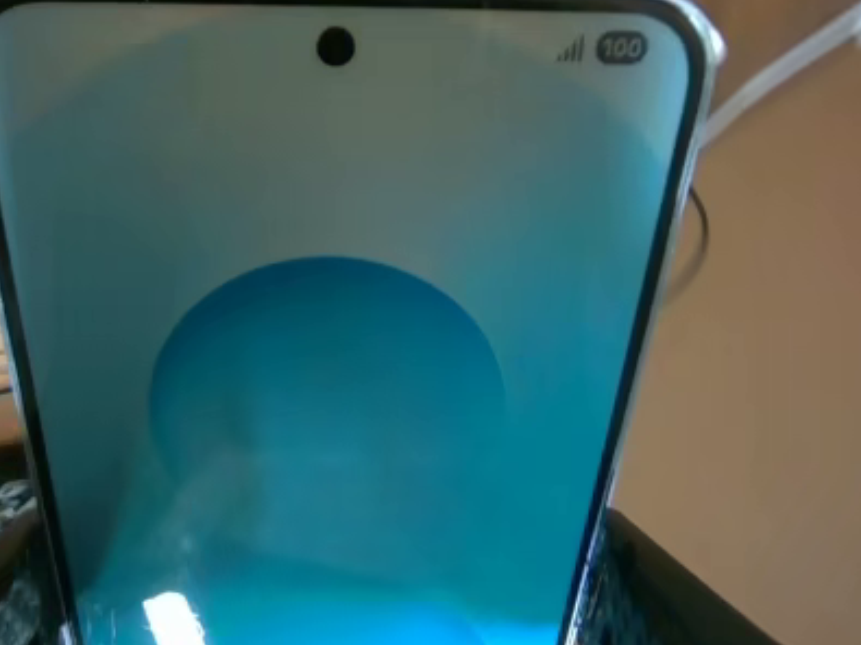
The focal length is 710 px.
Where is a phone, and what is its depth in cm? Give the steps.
Pixel: (334, 179)
Edges: (5, 333), (646, 333)
Size in pixels = 646 - 5 = 641 px
Real size ≈ 6.9 cm
Distance from the camera = focal length * real size / size in pixels = 710 * 6.9 / 641 = 7.6 cm
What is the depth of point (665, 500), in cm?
84.9
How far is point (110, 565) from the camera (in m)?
0.089
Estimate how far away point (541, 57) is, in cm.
6.5
